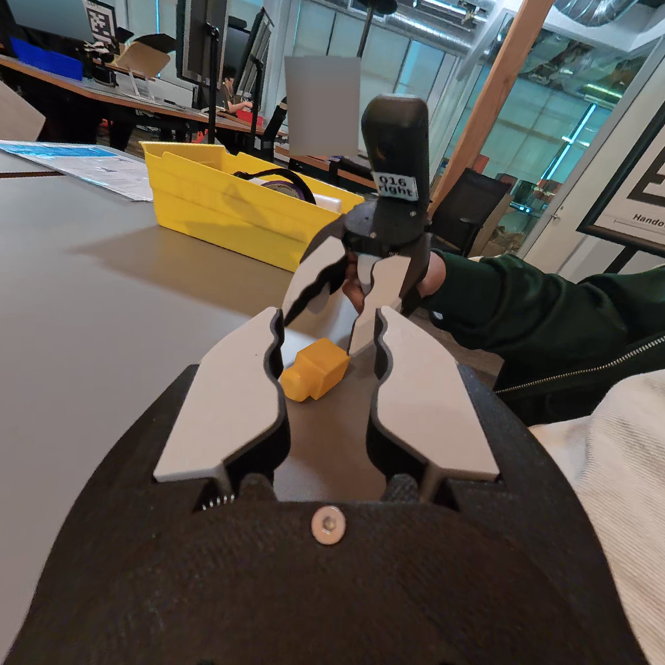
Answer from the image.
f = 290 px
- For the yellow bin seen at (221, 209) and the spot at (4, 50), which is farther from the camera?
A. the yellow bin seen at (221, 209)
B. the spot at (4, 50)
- B
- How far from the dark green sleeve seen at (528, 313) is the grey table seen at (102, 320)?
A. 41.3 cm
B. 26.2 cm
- A
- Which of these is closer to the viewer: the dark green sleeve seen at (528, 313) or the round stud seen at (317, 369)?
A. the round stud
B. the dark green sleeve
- A
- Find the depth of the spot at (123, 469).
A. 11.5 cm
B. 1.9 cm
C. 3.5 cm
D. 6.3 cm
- D
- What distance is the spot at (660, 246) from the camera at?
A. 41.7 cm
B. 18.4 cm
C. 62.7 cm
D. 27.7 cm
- C
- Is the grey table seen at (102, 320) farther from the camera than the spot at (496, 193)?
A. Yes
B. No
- B
